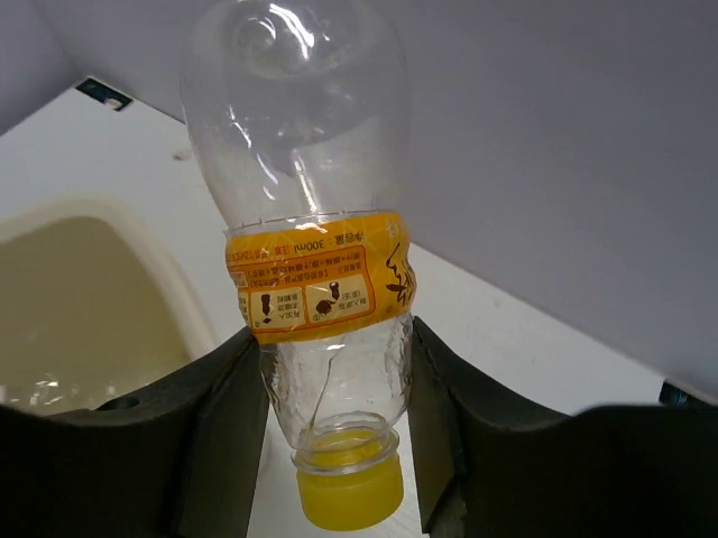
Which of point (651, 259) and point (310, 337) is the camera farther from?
point (651, 259)
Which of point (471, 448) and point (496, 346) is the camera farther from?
point (496, 346)
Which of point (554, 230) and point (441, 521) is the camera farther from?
point (554, 230)
